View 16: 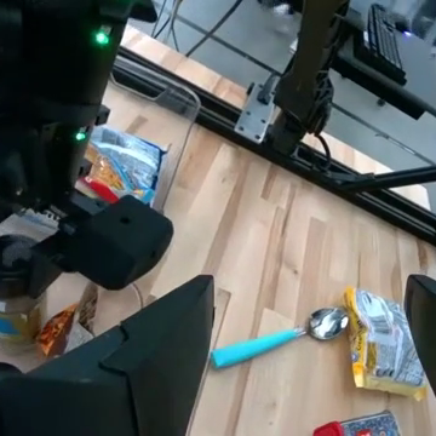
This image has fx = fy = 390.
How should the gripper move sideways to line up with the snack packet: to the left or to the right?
right

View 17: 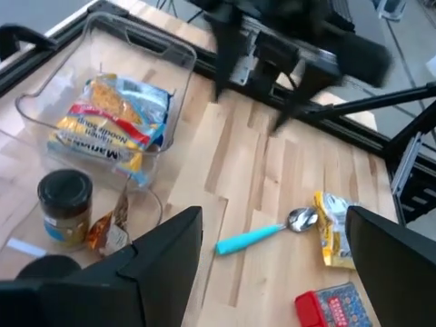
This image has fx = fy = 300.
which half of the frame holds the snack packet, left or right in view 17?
right

